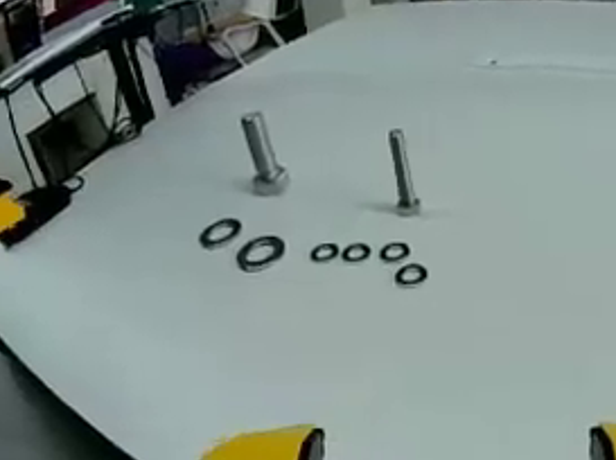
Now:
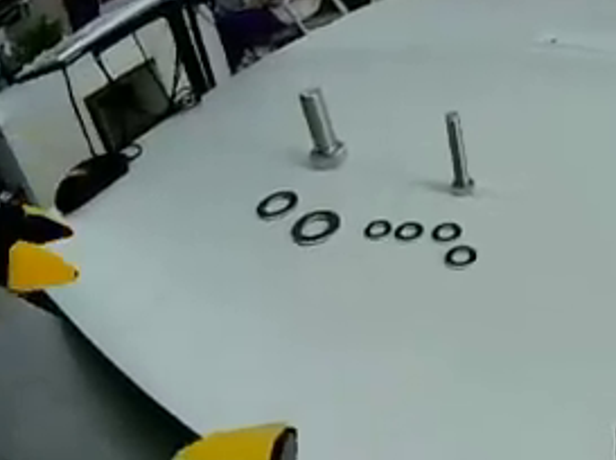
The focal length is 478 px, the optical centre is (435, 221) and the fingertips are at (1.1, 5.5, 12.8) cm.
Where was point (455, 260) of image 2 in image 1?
[405, 279]
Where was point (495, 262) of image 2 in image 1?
[446, 280]
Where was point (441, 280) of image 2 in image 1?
[391, 300]
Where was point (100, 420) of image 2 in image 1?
out of view
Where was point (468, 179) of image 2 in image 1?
[414, 199]
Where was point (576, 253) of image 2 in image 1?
[528, 266]
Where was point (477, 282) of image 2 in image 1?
[429, 301]
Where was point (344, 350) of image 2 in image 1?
[295, 377]
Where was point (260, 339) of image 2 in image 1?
[208, 370]
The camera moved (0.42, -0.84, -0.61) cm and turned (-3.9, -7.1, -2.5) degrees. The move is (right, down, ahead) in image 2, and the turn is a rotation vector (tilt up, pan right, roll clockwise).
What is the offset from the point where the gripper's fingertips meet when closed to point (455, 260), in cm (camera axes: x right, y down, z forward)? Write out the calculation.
In image 1: (405, 279)
Lens distortion: small
Without the rotation = (405, 279) rotated by (3.9, 7.1, 2.5) degrees = (463, 246)
Disparity in y = 246 - 260 = -14 px
Pixels from centre = 246 - 221 = 25 px
Depth = (focal length * move down - pixels from centre * move ahead) / disparity = (478 * (-0.84) - 25 * (-0.61)) / (-14) = (-401.52 - (-15.25)) / (-14) = -386.27 / (-14) = 27.6 cm
Right of the camera = (x - centre x) * depth / focal length = (455 - 435) * 27.6 / 478 = 1.2 cm
Down from the camera = (y - centre y) * depth / focal length = (260 - 221) * 27.6 / 478 = 2.3 cm
Offset = (right, down, depth) - fingertips = (1.2, 2.3, 27.6) - (1.1, 5.5, 12.8) = (0.1, -3.2, 14.8) cm
Would closing now pinch that exact spot? no
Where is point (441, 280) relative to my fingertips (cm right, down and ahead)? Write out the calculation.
In image 1: (391, 300)
Lens distortion: small
Without the rotation = (391, 300) rotated by (3.9, 7.1, 2.5) degrees = (448, 266)
Disparity in y = 266 - 280 = -14 px
Pixels from centre = 266 - 221 = 45 px
Depth = (focal length * move down - pixels from centre * move ahead) / disparity = (478 * (-0.84) - 45 * (-0.61)) / (-14) = (-401.52 - (-27.45)) / (-14) = -374.07 / (-14) = 26.7 cm
Right of the camera = (x - centre x) * depth / focal length = (441 - 435) * 26.7 / 478 = 0.3 cm
Down from the camera = (y - centre y) * depth / focal length = (280 - 221) * 26.7 / 478 = 3.3 cm
Offset = (right, down, depth) - fingertips = (0.3, 3.3, 26.7) - (1.1, 5.5, 12.8) = (-0.8, -2.2, 13.9) cm
Would closing now pinch that exact spot? no
